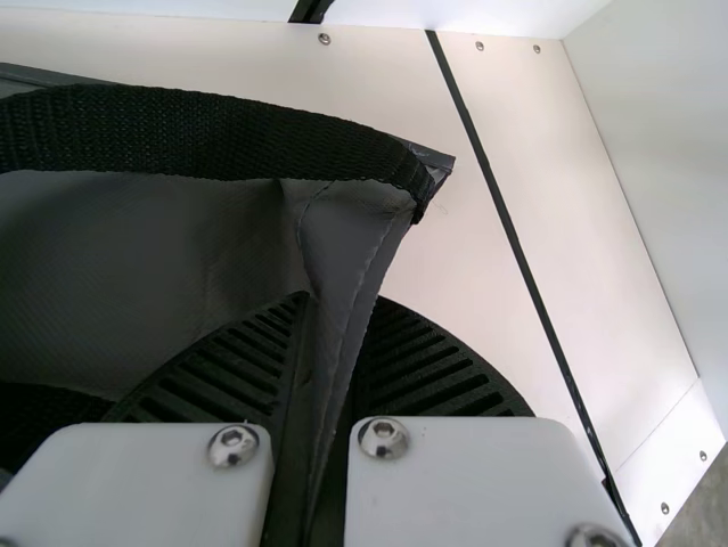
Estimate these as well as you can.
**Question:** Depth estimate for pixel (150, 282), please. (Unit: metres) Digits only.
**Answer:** 0.255

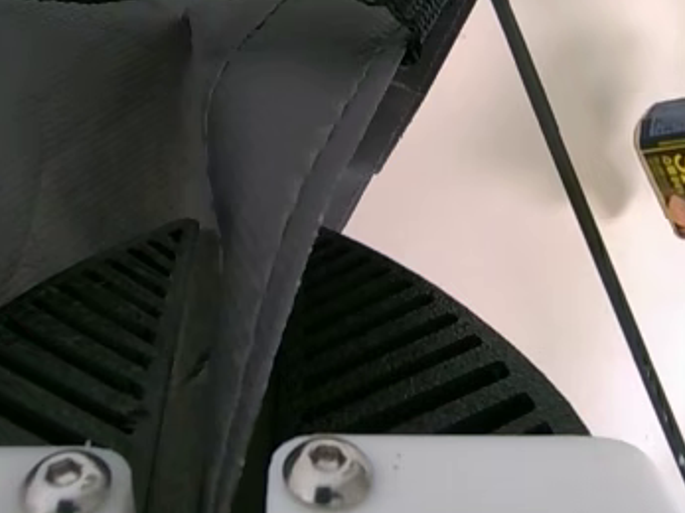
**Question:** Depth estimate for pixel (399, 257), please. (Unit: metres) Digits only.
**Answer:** 0.470

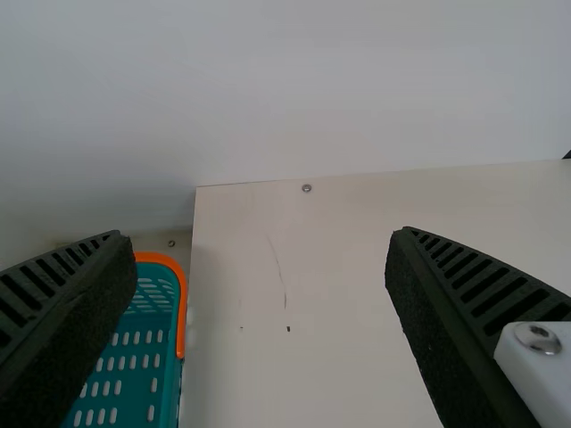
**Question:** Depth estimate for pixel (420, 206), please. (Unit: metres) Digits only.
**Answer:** 0.507

